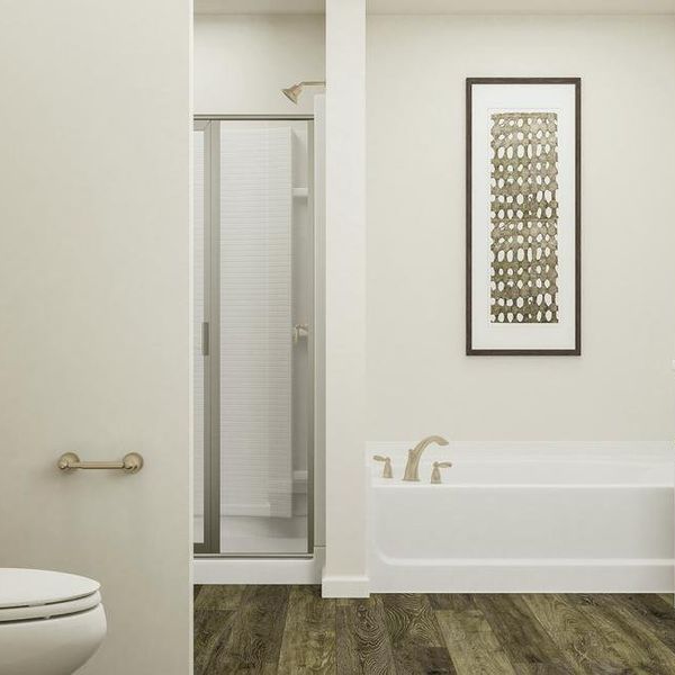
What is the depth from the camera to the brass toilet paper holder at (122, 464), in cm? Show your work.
Edge pixels: (57, 462), (143, 462)
True size across the view ≈ 20.3 cm
Size in the image = 143 - 57 = 86 px
Focal length ≈ 870 px
Depth = focal length * true size / size in the image = 870 * 20.3 / 86 = 205.4 cm
